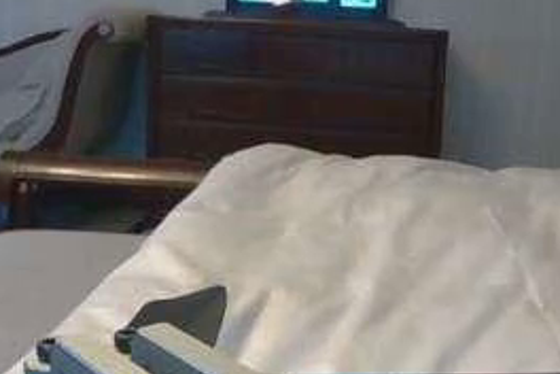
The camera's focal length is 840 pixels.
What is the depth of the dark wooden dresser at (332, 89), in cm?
322.2
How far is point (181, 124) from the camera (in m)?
3.226
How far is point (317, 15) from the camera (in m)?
3.667
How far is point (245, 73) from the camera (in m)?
3.212
